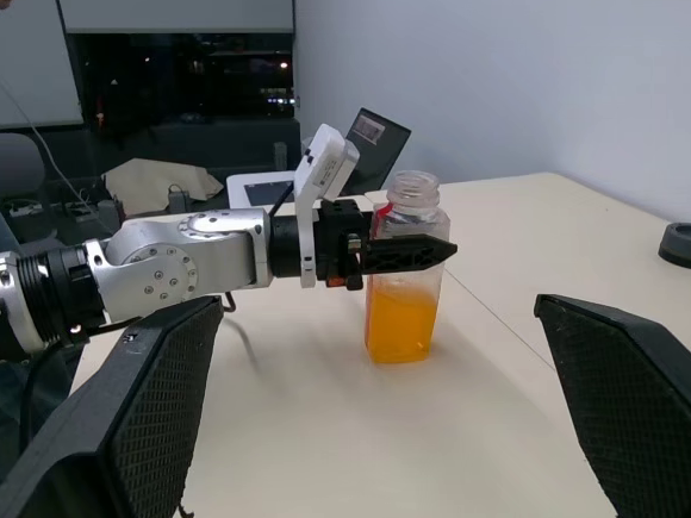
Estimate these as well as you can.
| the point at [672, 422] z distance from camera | 6 centimeters. |
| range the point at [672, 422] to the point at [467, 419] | 30 centimeters. |
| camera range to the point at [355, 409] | 35 centimeters. |
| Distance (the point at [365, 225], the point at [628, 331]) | 26 centimeters. |
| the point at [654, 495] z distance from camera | 7 centimeters. |
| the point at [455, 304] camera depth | 48 centimeters. |
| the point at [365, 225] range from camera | 33 centimeters. |
